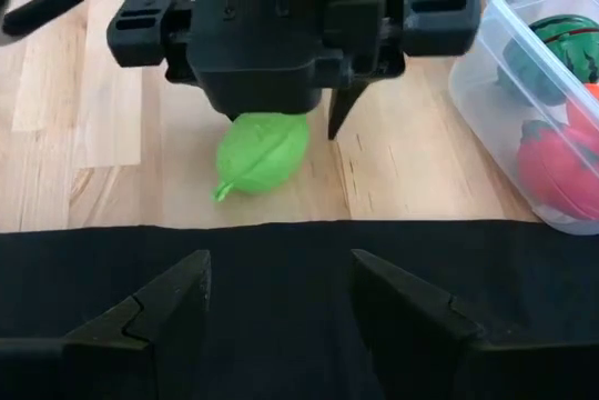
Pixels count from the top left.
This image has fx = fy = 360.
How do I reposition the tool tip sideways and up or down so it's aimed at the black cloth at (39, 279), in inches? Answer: left: 5.0 inches, down: 2.1 inches
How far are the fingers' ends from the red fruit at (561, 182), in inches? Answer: about 8.6 inches
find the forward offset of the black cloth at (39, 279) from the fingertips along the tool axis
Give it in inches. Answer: about 2.9 inches
